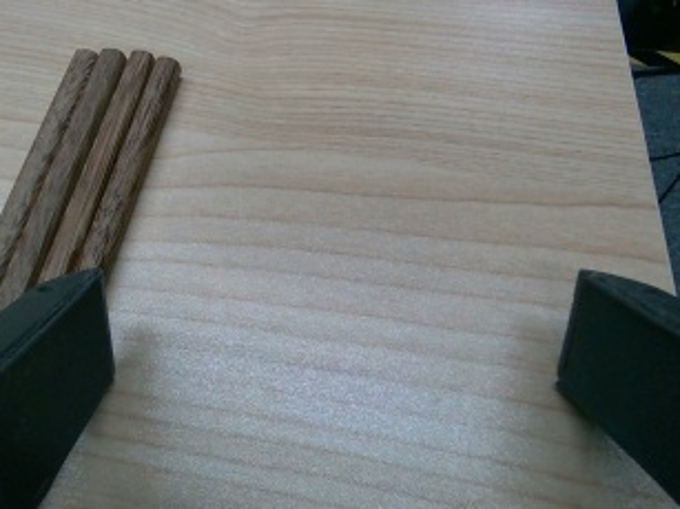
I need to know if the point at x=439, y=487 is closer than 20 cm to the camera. yes
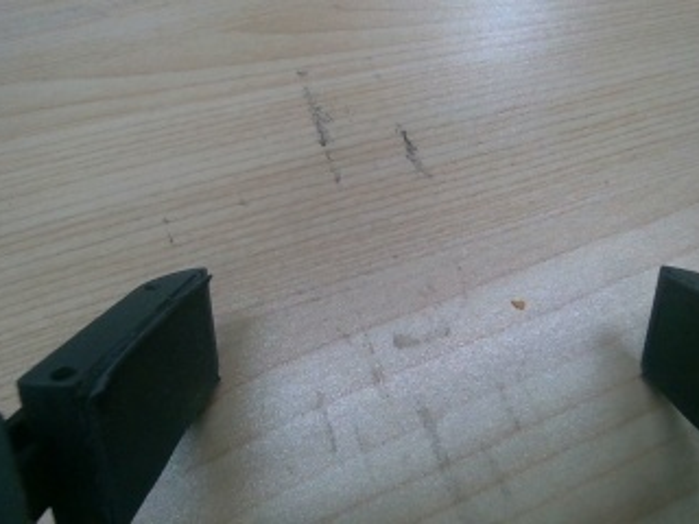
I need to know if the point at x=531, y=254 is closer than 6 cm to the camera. no
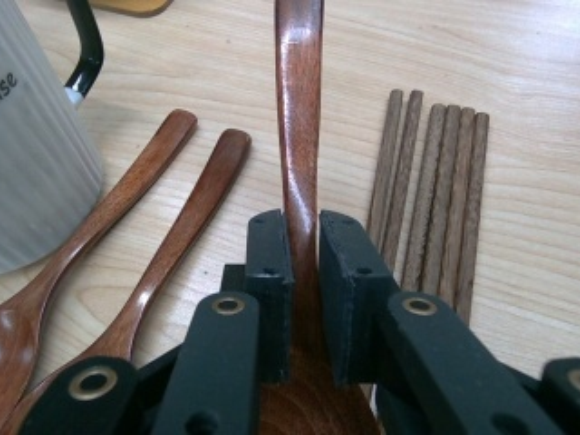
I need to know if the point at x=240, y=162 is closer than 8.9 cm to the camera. no
